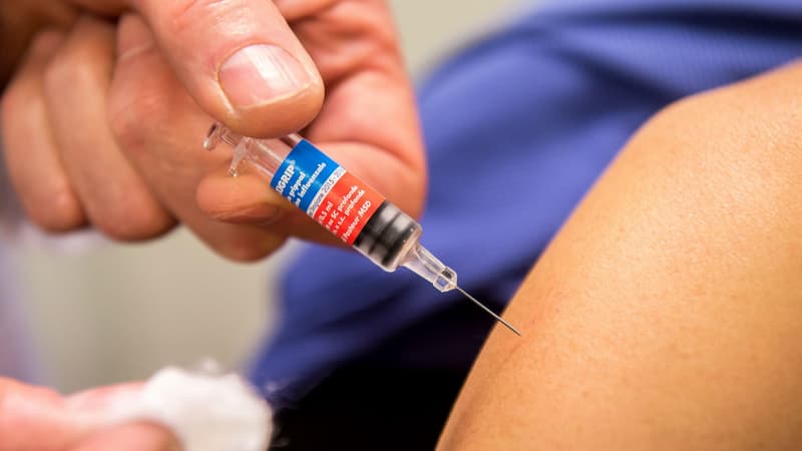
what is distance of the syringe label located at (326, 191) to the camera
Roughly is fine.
I'd estimate 7 inches.
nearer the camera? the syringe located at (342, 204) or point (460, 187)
Going with the syringe located at (342, 204).
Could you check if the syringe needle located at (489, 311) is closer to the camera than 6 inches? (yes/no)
No
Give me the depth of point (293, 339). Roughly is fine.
It's about 11 inches away.
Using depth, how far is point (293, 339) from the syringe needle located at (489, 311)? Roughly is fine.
4 inches
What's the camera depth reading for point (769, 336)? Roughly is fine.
7 inches from the camera.
